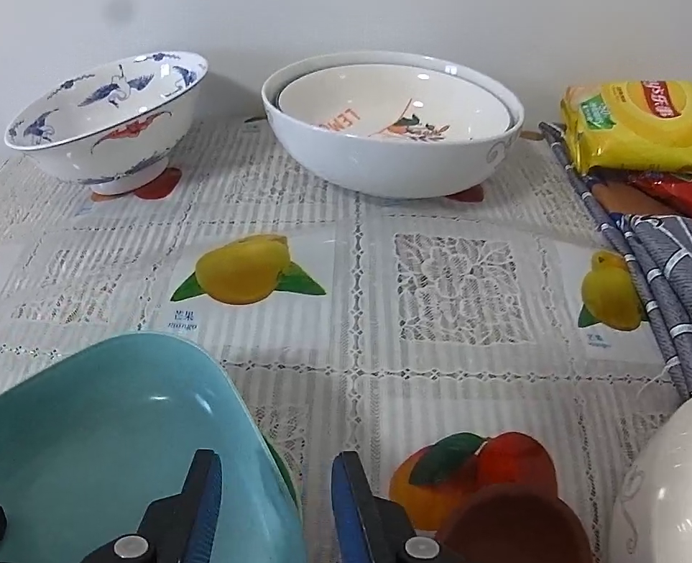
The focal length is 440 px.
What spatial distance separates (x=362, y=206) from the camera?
1.038 ft

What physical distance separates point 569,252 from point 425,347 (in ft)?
0.45

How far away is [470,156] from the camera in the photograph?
0.26 m

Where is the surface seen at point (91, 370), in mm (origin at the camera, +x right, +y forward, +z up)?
(-107, 162, -35)

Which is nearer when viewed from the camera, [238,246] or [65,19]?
[238,246]

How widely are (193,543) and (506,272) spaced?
0.794ft

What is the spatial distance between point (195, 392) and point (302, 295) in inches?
3.78

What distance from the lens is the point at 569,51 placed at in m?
0.38

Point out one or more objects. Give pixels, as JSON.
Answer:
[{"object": "blue-patterned bowl", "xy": [109, 124]}]

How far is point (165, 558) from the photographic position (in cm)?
6.5

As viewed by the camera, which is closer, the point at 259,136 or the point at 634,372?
the point at 634,372

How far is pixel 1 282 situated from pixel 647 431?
0.44 meters

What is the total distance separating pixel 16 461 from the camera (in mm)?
143

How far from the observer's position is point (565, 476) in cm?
18.1

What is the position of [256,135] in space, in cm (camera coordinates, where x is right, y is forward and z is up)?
(-7.9, 39.4, 13.9)

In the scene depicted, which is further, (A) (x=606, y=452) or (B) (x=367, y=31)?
(B) (x=367, y=31)

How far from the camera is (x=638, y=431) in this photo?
19.7 centimetres

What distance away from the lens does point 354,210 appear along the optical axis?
31.1 centimetres
